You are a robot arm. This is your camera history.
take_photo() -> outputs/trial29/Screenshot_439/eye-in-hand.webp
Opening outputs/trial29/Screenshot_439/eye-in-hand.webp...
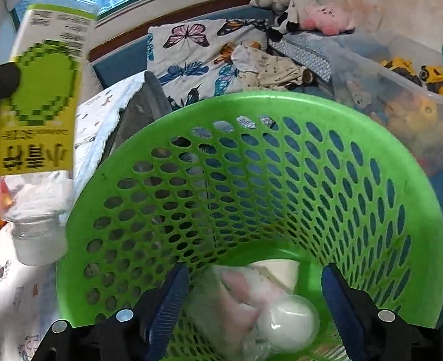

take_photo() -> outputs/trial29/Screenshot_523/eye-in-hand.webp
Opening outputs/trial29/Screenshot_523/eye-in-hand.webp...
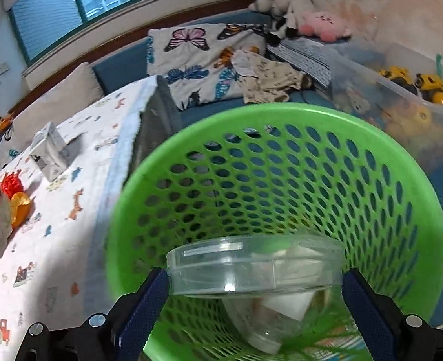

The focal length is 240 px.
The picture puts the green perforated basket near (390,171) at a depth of 18 cm.
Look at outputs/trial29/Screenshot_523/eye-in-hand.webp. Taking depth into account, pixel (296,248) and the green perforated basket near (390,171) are 17 cm apart.
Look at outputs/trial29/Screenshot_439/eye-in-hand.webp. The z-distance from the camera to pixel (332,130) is 19 cm.
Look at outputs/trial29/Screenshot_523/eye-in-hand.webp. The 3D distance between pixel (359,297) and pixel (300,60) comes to 103 cm.
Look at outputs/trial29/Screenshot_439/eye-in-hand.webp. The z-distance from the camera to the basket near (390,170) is 14 cm.
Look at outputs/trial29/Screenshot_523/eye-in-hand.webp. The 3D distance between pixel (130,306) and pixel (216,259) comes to 4 cm.
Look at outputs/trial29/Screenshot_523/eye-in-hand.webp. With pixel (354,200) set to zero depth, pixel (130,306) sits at -17 cm.
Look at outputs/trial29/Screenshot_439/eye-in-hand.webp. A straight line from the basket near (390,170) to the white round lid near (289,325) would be 19 cm long.
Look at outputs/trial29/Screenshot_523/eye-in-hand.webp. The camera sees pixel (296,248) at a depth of 8 cm.
